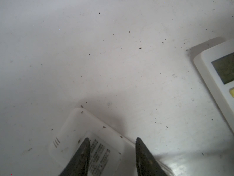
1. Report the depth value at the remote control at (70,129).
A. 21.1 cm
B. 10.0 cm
B
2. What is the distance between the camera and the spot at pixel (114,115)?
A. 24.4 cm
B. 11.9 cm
B
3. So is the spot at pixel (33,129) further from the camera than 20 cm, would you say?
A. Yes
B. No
B
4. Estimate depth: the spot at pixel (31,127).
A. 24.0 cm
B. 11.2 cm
B
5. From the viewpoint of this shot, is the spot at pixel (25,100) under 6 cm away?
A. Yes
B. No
B
